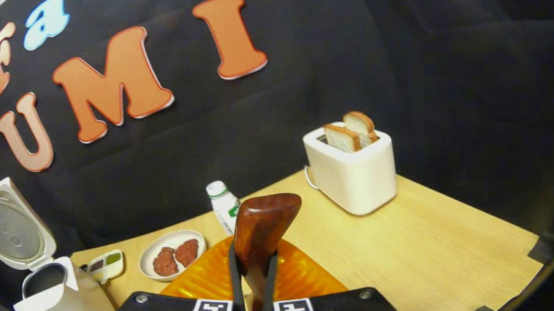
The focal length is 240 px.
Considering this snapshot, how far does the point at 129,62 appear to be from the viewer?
0.543 metres

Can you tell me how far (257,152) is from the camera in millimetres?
753

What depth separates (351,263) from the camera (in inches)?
13.58

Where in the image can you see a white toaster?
[355, 168]

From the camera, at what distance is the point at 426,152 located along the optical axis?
788mm

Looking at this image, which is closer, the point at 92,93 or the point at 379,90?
the point at 92,93

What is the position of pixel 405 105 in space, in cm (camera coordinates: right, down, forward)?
(50.0, -20.3, 79.3)

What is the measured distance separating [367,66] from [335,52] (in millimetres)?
143

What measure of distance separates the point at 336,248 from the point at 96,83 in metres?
0.802

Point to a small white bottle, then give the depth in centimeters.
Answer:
(223,204), 41.2 centimeters

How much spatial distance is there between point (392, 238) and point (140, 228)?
80.3 cm

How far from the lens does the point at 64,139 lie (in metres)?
0.552

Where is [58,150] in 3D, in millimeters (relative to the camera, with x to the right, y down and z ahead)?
(-752, 6, 554)

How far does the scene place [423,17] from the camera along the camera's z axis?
52.2cm

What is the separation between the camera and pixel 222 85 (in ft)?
2.139

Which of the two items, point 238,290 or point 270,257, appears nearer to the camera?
point 238,290

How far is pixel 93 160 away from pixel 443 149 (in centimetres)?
121.6

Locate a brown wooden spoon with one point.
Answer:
(259,229)

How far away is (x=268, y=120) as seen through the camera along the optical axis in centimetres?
72.5

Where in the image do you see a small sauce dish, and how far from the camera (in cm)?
[106,265], 49.2 cm

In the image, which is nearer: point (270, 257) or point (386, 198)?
point (270, 257)
